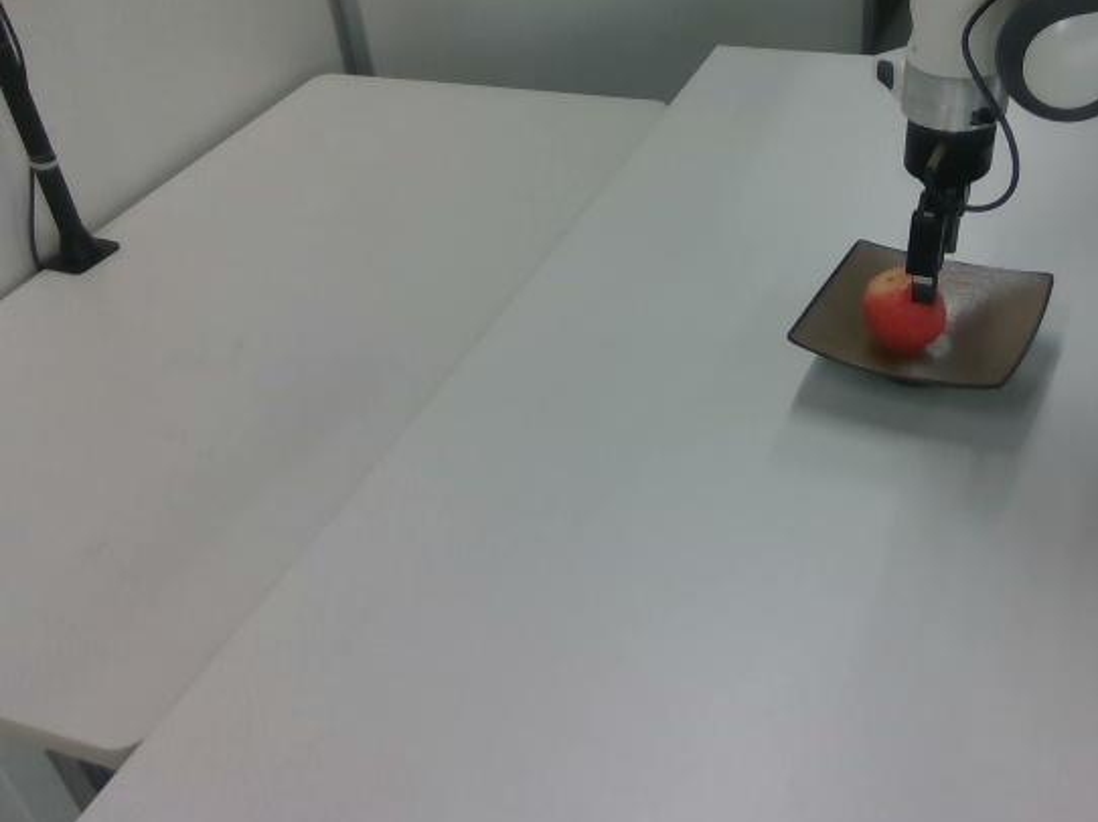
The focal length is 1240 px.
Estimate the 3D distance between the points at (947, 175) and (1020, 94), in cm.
15.2
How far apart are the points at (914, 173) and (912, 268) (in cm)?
8.2
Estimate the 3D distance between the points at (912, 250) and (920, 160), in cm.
7.6
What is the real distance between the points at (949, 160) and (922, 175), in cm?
2.8
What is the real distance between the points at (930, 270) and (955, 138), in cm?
11.4
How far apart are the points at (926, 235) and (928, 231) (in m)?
0.005
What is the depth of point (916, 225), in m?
1.054
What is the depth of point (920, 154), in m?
1.052
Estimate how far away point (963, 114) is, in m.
1.006
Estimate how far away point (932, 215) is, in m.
1.049
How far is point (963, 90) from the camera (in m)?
0.992
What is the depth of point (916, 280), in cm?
110.4
